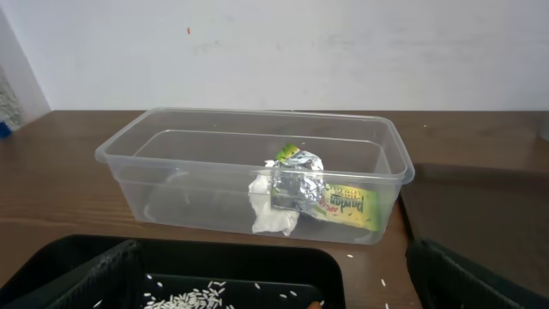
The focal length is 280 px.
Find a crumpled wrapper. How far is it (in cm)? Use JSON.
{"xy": [300, 184], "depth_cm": 26.7}
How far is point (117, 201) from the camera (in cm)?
37.3
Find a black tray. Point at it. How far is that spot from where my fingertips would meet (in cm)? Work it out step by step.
Where the fingertips would meet: at (273, 253), depth ≈ 9.5 cm
Black tray: at (215, 258), depth ≈ 26.5 cm
Forward = object depth - fingertip depth = 26.5 - 9.5 = 17.0 cm
Right of the fingertips ≈ -5.7 cm
Down from the fingertips ≈ 6.5 cm
Distance = √(forward² + right² + down²) = √(17.0² + (-5.7)² + 6.5²) = 19.1 cm
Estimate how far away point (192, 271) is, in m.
0.27
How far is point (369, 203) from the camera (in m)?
0.27
